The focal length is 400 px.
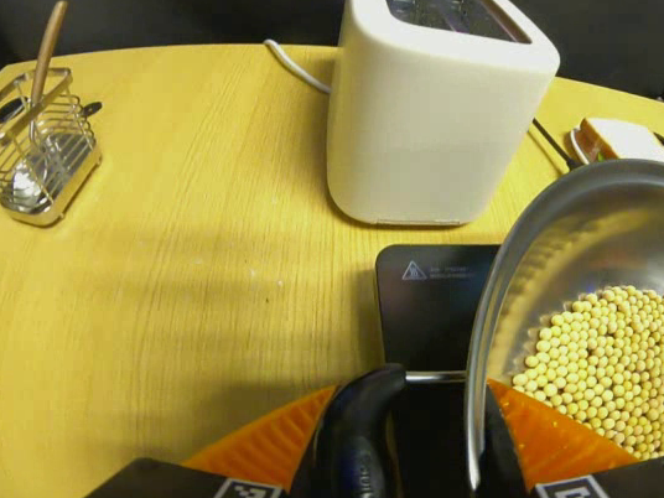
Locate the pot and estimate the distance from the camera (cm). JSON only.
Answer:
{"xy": [658, 326], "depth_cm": 17.7}

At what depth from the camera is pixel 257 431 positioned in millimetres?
108

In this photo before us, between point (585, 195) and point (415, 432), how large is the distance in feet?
0.479

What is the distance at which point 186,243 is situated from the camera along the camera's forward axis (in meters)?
0.287

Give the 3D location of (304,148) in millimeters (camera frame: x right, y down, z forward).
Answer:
(-28, -103, 356)

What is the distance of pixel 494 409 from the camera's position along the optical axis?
0.347 ft

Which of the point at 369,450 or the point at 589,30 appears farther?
the point at 589,30

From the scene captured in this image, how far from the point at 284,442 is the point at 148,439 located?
158 millimetres

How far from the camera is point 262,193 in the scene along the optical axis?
0.320 metres

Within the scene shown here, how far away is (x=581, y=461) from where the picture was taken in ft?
0.237

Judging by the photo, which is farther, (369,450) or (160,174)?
(160,174)

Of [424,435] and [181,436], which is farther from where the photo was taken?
[181,436]

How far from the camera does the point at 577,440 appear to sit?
0.083 meters

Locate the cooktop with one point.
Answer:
[430,302]

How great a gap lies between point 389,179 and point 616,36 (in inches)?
28.52

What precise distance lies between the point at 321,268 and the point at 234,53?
0.363 m

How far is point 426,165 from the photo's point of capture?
0.245 m

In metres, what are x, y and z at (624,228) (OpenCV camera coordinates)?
(0.162, -0.009, 0.181)

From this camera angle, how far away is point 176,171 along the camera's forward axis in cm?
32.5
